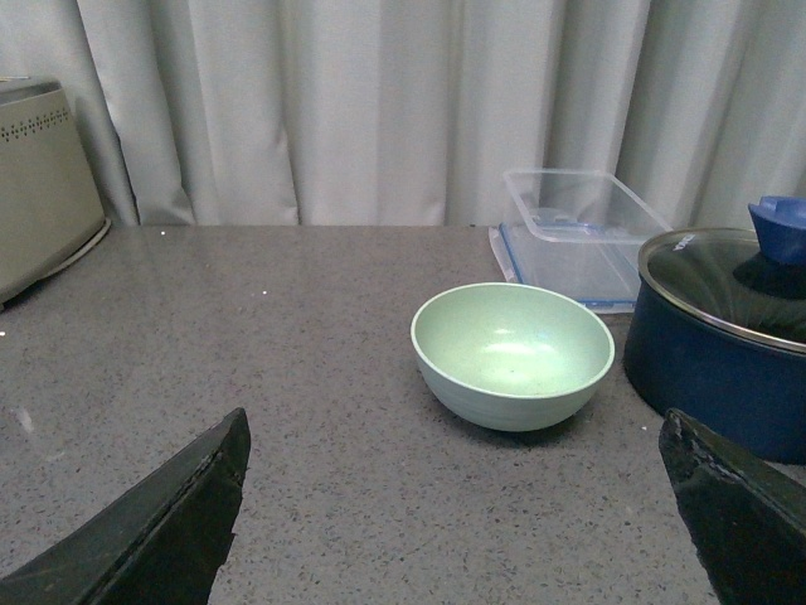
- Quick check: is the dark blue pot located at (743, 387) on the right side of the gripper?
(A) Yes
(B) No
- A
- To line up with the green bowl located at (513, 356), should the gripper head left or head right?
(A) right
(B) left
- A
